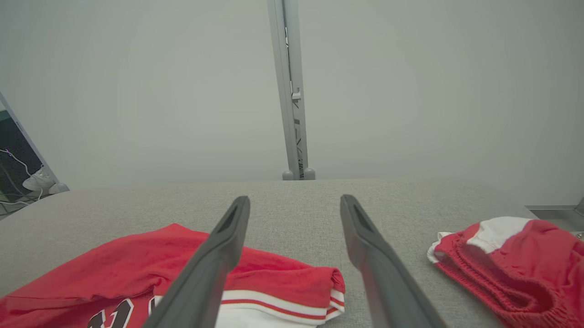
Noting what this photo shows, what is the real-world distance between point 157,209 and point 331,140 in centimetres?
51.3

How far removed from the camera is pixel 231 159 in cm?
77.9

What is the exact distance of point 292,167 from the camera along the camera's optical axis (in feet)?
2.555

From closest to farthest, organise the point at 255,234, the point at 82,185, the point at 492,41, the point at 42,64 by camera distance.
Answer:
the point at 255,234 < the point at 492,41 < the point at 42,64 < the point at 82,185

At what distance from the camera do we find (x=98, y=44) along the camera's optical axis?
0.624m

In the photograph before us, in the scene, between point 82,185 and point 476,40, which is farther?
point 82,185

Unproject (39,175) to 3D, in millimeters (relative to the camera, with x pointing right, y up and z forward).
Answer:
(-1523, 40, 1312)

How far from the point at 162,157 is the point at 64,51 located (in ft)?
1.337

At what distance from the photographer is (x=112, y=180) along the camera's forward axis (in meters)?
0.882

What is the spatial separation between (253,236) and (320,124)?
0.473m

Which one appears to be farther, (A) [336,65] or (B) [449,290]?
(A) [336,65]

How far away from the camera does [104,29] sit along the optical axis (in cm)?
60.3

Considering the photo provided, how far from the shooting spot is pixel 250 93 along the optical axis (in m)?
0.658

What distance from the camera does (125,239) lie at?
0.814ft

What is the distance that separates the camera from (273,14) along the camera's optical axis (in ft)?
1.816

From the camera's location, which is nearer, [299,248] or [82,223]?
[299,248]

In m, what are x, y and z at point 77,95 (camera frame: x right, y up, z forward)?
(-0.694, 0.283, 0.711)

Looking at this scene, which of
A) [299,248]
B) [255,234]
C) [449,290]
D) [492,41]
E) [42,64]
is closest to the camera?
[449,290]

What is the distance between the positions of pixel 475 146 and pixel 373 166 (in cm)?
29.8

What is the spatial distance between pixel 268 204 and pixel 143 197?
282 millimetres

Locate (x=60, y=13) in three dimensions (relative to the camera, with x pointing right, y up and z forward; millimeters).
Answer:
(-640, 472, 586)

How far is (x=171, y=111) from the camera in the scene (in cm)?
71.2
